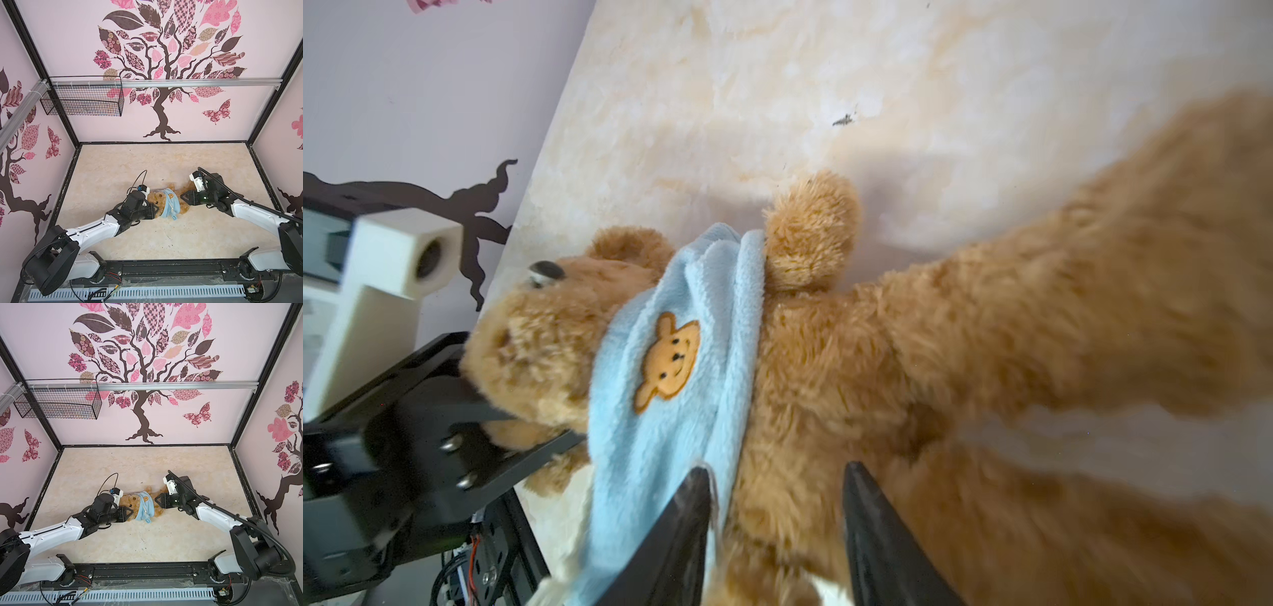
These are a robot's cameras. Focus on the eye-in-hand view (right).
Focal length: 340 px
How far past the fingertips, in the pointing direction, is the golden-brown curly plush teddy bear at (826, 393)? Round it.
I'd say 3 cm.

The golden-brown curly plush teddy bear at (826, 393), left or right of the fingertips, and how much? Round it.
Looks like 2 cm right.

